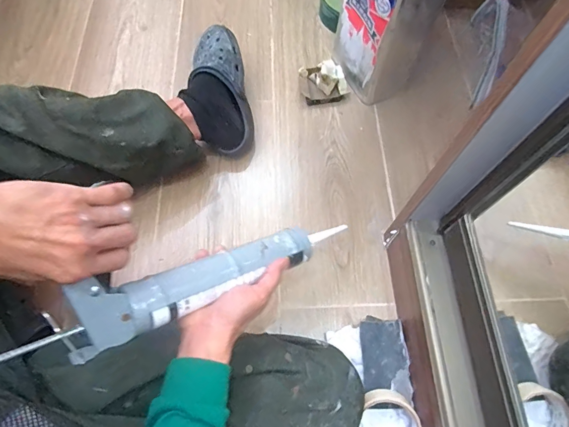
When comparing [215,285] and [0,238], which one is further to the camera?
[215,285]

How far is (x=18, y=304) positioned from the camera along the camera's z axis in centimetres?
40.9

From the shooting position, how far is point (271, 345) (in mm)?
446

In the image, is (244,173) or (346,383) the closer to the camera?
(346,383)

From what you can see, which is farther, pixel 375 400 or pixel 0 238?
pixel 375 400

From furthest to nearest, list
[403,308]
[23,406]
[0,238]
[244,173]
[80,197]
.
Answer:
[244,173] > [403,308] > [23,406] > [80,197] > [0,238]

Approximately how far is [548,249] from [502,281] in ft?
0.332

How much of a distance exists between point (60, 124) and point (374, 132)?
0.519 m

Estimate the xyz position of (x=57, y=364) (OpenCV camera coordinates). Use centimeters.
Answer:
(-27.4, 18.2, 45.0)

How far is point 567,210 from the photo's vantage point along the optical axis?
2.172 feet

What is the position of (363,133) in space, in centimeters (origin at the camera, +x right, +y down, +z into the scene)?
(15.1, -15.4, 71.5)

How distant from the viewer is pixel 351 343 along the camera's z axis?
54.0 centimetres

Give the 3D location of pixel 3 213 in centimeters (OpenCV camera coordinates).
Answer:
(-20.4, 0.0, 27.1)

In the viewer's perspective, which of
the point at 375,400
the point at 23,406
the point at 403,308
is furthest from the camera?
the point at 403,308

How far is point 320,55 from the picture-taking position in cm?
80.0

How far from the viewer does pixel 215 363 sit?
379 millimetres

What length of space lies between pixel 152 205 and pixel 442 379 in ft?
1.656

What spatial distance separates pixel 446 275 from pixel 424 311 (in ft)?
0.206

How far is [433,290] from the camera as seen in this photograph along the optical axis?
0.497 m

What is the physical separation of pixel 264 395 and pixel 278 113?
0.509 m

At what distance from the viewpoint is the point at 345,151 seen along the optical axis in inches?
27.54

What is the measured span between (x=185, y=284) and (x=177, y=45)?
600 millimetres

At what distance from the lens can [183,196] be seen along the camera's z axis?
0.646m
